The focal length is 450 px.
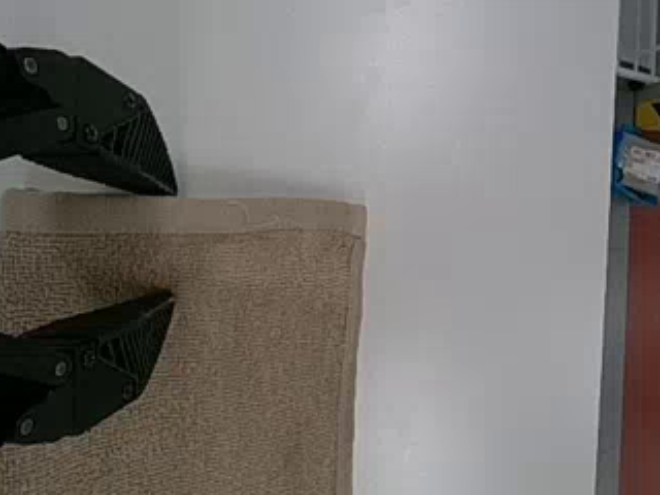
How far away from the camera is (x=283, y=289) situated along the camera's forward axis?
8.98 inches

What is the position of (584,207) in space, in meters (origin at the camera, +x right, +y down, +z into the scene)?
(0.197, -0.031, 0.344)

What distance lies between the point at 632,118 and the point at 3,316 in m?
2.18

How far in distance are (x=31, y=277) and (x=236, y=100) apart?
0.12m

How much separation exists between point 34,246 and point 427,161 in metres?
0.21

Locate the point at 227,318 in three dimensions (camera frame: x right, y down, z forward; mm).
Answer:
(-49, 34, 216)

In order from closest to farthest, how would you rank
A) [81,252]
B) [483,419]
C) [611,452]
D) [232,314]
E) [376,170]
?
1. [81,252]
2. [232,314]
3. [376,170]
4. [483,419]
5. [611,452]

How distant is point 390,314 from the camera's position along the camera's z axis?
265mm

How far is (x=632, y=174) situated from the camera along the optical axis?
166.8 centimetres

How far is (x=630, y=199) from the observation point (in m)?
1.75

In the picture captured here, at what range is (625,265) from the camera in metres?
1.85

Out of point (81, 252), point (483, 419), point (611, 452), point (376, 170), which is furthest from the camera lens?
point (611, 452)

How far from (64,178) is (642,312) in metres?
2.31

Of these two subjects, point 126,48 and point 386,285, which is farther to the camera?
point 386,285

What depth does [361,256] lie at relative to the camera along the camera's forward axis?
243mm

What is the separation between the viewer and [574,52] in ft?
1.07

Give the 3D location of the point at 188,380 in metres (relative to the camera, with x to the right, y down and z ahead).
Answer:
(-0.067, 0.063, 0.210)

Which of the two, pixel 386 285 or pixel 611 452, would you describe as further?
pixel 611 452

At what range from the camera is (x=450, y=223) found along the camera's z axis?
0.28 m

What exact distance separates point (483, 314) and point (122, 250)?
22.7cm

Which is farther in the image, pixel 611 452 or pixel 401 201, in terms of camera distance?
pixel 611 452

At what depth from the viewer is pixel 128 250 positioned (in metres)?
0.19

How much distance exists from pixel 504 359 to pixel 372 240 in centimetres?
14.2
